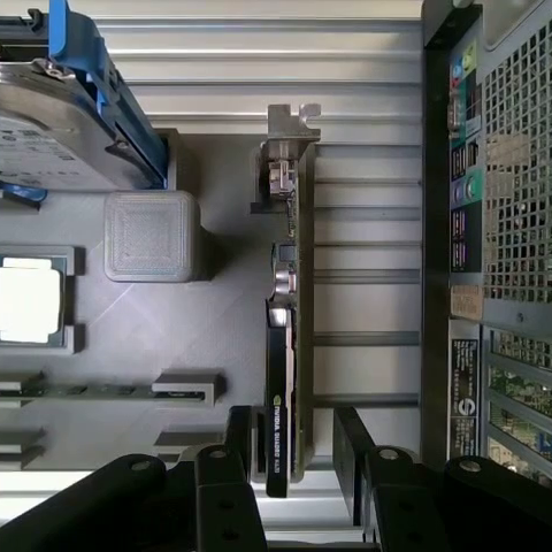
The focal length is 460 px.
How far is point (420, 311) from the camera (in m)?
0.29
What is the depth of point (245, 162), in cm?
27.9
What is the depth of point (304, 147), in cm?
17.4
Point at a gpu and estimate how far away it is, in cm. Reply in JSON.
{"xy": [284, 346], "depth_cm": 20.6}
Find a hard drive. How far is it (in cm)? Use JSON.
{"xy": [9, 128], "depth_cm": 17.0}
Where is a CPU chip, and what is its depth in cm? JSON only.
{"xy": [25, 304], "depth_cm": 26.3}
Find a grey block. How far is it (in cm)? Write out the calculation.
Location: (152, 236)
Edge pixels: (104, 236), (199, 236)
Apparent span = 199 - 104 = 95 px
True span ~ 3.0 cm
Depth = focal length * true span / apparent span = 460 * 3.0 / 95 = 14.5 cm
